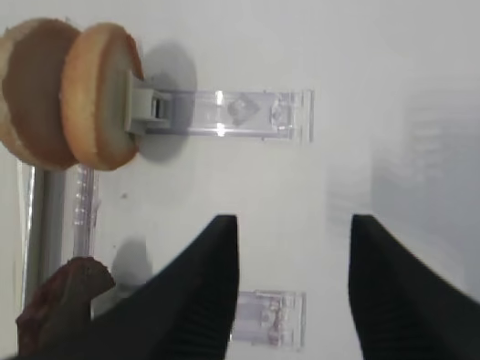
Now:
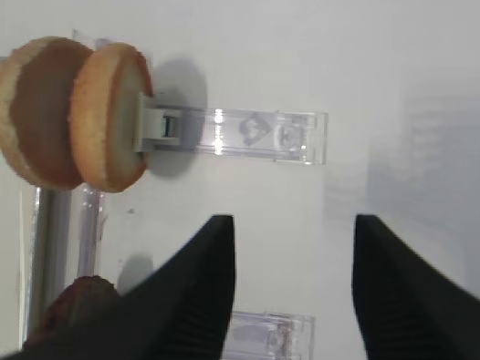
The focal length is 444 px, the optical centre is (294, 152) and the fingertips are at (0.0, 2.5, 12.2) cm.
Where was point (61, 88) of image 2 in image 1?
[53, 67]
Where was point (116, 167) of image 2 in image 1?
[106, 144]
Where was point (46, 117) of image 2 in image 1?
[38, 95]
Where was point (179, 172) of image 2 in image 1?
[170, 156]
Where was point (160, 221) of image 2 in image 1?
[152, 204]
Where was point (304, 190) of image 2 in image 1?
[293, 168]
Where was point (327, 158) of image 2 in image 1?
[314, 135]
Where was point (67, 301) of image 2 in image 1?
[61, 279]
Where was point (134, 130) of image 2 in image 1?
[124, 109]
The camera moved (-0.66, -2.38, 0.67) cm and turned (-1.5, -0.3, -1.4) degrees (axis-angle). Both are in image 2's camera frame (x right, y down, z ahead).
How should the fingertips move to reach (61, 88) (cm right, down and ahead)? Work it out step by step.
In image 1: (53, 67)
Lens distortion: small
Without the rotation = (53, 67) rotated by (1.5, 0.3, 1.4) degrees = (57, 49)
Disparity in y = 49 - 88 = -39 px
Pixels from centre = 49 - 152 = -103 px
Depth = (focal length * move down - pixels from centre * move ahead) / disparity = (444 * (-2.38) - (-103) * 0.67) / (-39) = (-1056.72 - (-69.01)) / (-39) = -987.71 / (-39) = 25.3 cm
Right of the camera = (x - centre x) * depth / focal length = (61 - 294) * 25.3 / 444 = -13.3 cm
Down from the camera = (y - centre y) * depth / focal length = (88 - 152) * 25.3 / 444 = -3.6 cm
Offset = (right, down, depth) - fingertips = (-13.3, -3.6, 25.3) - (0.0, 2.5, 12.2) = (-13.3, -6.1, 13.1) cm
Between the fingers? no
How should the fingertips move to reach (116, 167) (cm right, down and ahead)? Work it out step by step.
In image 1: (106, 144)
Lens distortion: small
Without the rotation = (106, 144) rotated by (1.5, 0.3, 1.4) degrees = (109, 128)
Disparity in y = 128 - 167 = -39 px
Pixels from centre = 128 - 152 = -24 px
Depth = (focal length * move down - pixels from centre * move ahead) / disparity = (444 * (-2.38) - (-24) * 0.67) / (-39) = (-1056.72 - (-16.08)) / (-39) = -1040.64 / (-39) = 26.7 cm
Right of the camera = (x - centre x) * depth / focal length = (116 - 294) * 26.7 / 444 = -10.7 cm
Down from the camera = (y - centre y) * depth / focal length = (167 - 152) * 26.7 / 444 = 0.9 cm
Offset = (right, down, depth) - fingertips = (-10.7, 0.9, 26.7) - (0.0, 2.5, 12.2) = (-10.7, -1.6, 14.5) cm
Between the fingers? no
